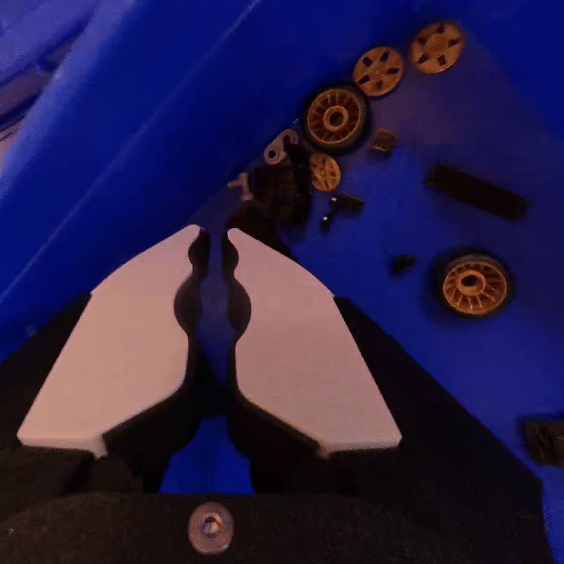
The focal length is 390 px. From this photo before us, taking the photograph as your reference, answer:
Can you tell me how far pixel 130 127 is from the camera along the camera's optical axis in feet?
0.281

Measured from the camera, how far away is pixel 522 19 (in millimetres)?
110

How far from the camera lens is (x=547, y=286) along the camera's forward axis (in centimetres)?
15.1

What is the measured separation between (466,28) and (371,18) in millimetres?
35

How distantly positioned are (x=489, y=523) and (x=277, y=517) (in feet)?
0.099

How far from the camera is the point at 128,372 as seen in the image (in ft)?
0.234

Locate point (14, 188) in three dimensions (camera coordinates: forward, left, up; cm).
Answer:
(7.5, 6.0, 2.1)

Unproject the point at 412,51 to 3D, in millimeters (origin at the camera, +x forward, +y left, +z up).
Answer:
(137, -42, 79)

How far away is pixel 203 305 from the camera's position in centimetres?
18.2

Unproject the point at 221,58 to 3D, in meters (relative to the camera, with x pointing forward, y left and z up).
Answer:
(0.086, 0.015, 0.052)

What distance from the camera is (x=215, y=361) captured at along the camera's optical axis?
0.190m

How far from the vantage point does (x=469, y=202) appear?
0.146 m

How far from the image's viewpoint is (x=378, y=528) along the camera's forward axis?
0.054 meters

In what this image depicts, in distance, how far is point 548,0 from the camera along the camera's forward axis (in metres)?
0.099

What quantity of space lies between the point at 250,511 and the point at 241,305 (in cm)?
5.1

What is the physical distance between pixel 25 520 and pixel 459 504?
60mm
